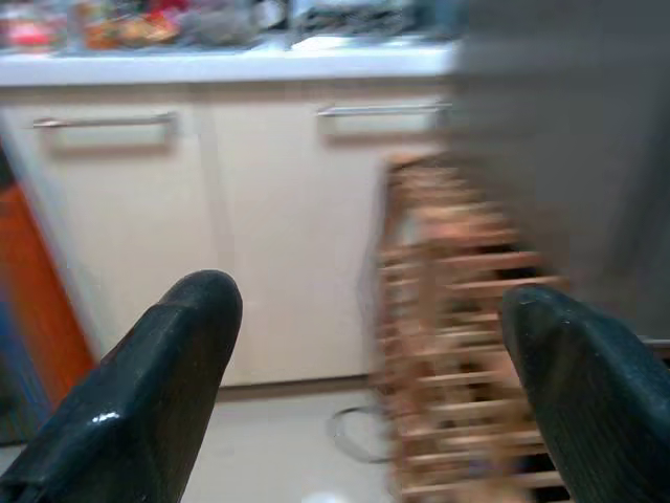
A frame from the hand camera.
Q: Please tell me the depth of point column 611, row 330 as seen from the camera. [cm] No need to be exact.
A: 7 centimetres.
Q: For point column 388, row 196 and point column 152, row 322, how much farther from the camera is the first, in cm? No need to be exact.
A: 67 centimetres.
Q: What's the distance to point column 61, row 249 from the camera position, in cm? No need to be exact.
A: 79 centimetres.
Q: Give an estimate of the distance between point column 485, row 205 and point column 61, row 249. [cm] No need to be exact.
A: 74 centimetres.
Q: From the camera, how far is point column 399, row 106, in cm? No need to be exact.
A: 69 centimetres.
